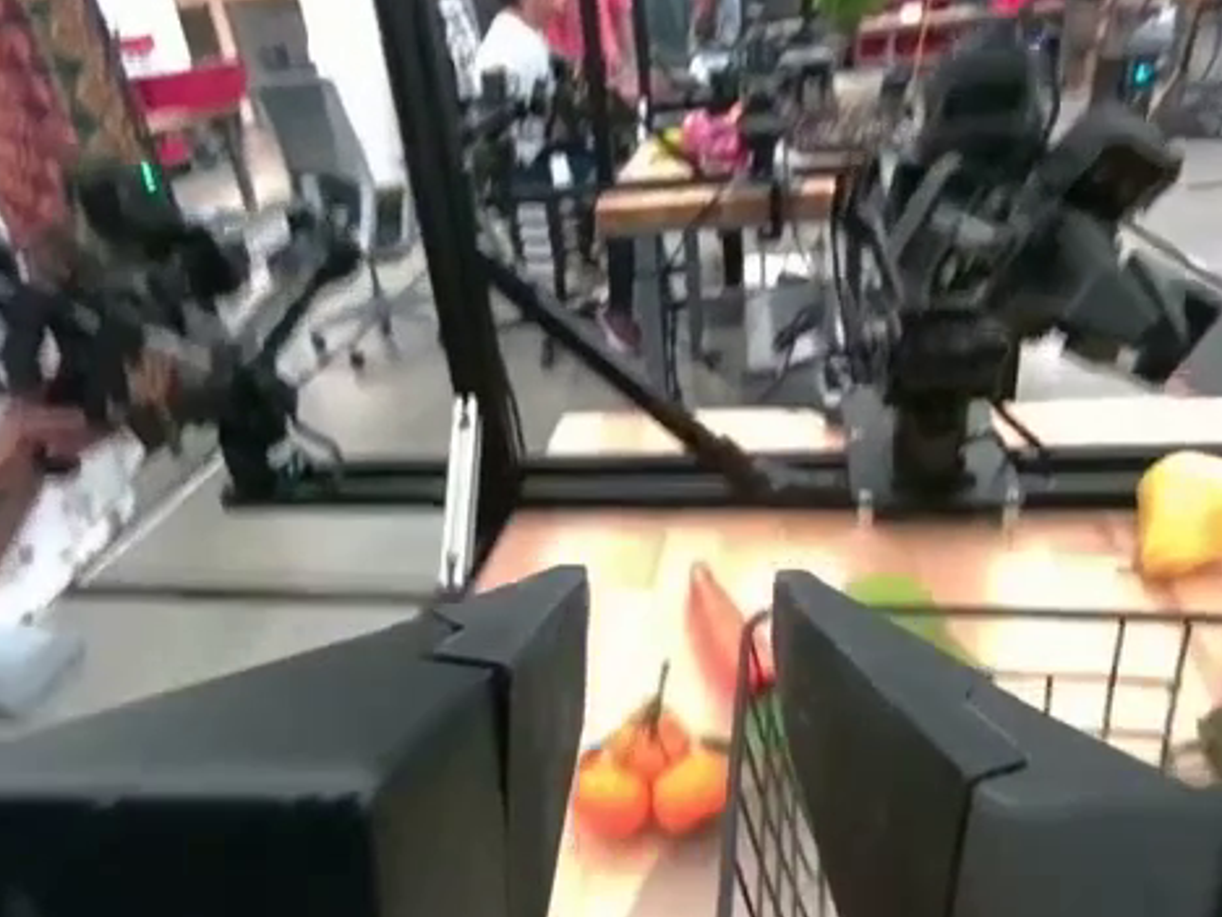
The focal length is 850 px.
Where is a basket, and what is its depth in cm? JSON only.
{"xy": [1131, 704], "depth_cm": 46.8}
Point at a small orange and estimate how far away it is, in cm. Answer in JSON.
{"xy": [609, 792], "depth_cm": 41.5}
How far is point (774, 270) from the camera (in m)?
2.768
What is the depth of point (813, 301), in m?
2.624
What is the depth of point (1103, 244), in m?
0.439
